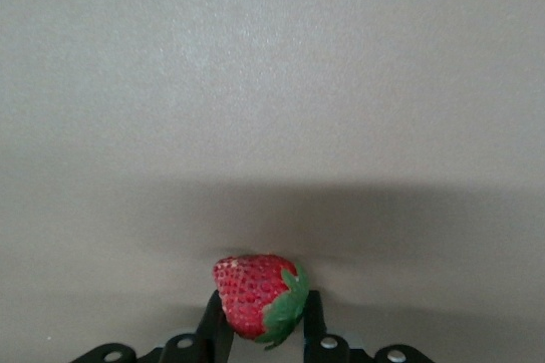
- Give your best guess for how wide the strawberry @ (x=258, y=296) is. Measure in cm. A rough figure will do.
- 3 cm, roughly.
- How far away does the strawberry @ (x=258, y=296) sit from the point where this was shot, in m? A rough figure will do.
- Its depth is about 0.14 m.
